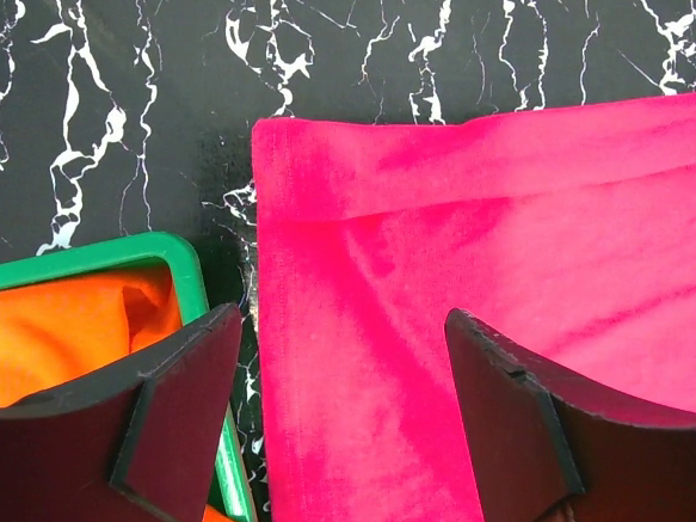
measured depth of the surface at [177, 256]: 220 mm
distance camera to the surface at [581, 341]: 292 mm
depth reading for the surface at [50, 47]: 272 mm
